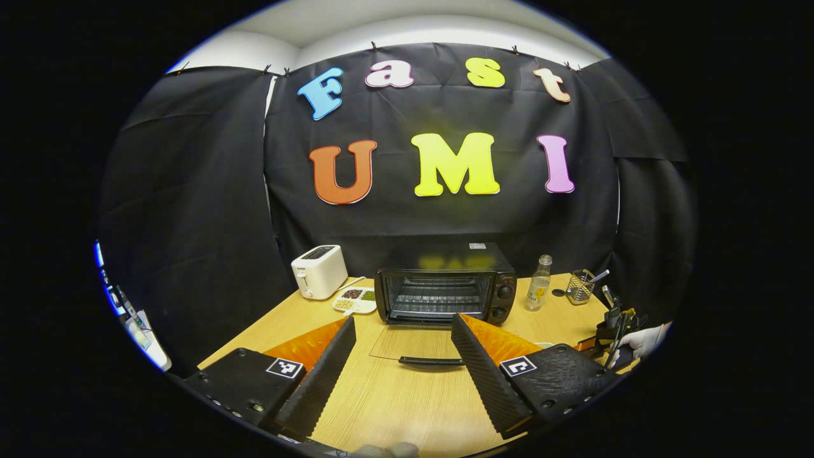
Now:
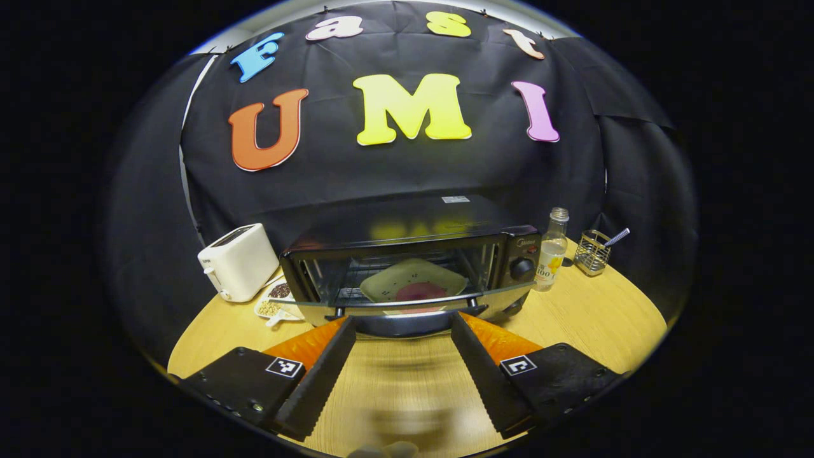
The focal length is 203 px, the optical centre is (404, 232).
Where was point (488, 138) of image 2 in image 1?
[513, 193]
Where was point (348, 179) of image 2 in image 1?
[407, 220]
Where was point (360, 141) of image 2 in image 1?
[416, 192]
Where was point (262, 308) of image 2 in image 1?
[338, 304]
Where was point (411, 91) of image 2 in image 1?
[455, 151]
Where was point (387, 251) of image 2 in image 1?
[430, 276]
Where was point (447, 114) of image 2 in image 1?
[482, 172]
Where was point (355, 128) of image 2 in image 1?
[413, 181]
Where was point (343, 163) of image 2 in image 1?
[403, 207]
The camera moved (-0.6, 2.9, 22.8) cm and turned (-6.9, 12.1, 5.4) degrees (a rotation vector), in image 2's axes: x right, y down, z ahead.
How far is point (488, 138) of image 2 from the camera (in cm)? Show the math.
In image 1: (513, 193)
Lens distortion: too large to triangulate
Estimated depth ≈ 53.5 cm
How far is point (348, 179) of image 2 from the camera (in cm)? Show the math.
In image 1: (407, 220)
Lens distortion: too large to triangulate
Estimated depth ≈ 54.7 cm
